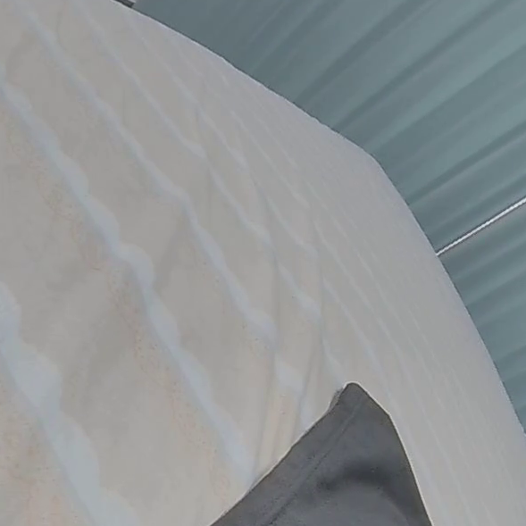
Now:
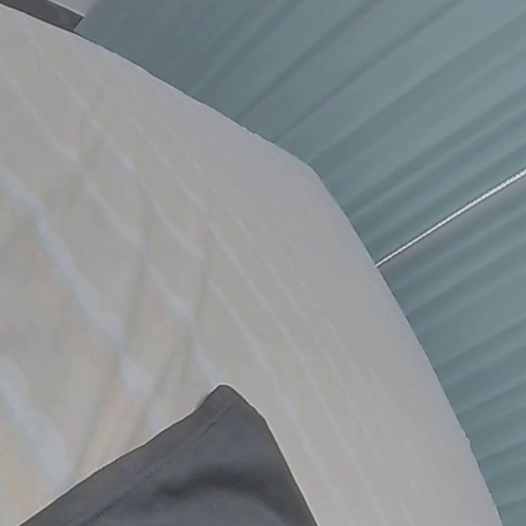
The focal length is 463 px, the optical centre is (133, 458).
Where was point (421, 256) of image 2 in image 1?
[472, 253]
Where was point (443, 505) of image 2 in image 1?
[511, 502]
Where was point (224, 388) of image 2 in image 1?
[353, 385]
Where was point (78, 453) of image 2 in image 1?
[255, 447]
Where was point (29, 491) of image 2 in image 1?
[225, 484]
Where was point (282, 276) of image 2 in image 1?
[373, 274]
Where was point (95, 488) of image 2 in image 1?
[275, 481]
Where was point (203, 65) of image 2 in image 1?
[258, 54]
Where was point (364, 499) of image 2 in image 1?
[455, 494]
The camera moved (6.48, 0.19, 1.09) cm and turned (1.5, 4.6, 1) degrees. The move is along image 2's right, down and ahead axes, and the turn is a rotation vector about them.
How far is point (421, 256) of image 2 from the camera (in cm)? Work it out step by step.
In image 1: (472, 253)
Lens distortion: too large to triangulate
Depth ≈ 127.7 cm
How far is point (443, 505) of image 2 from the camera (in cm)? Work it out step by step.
In image 1: (511, 502)
Lens distortion: too large to triangulate
Depth ≈ 62.7 cm
